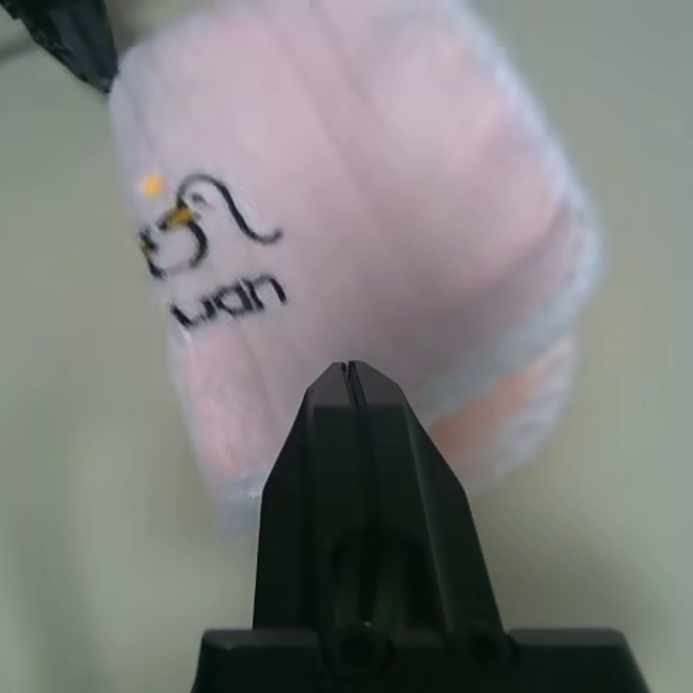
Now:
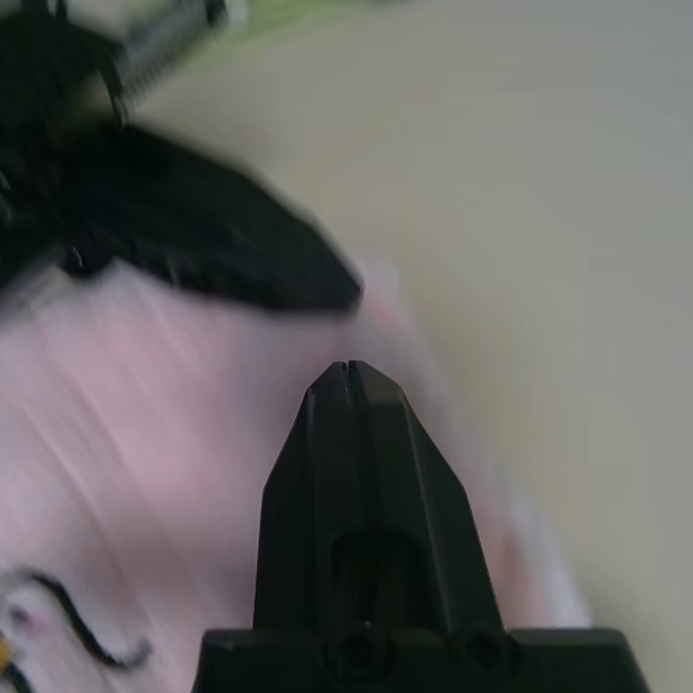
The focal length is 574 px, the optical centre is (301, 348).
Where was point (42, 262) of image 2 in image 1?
out of view
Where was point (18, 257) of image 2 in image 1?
out of view
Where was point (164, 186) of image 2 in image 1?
out of view
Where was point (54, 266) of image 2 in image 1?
out of view
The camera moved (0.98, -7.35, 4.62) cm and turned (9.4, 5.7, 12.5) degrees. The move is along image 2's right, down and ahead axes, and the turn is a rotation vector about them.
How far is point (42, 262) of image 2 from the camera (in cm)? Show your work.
Match in image 1: out of view, so can't triangulate
Depth by eye ≈ 13.3 cm
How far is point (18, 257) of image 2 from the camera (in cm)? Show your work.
Match in image 1: out of view, so can't triangulate
Depth by eye ≈ 13.2 cm
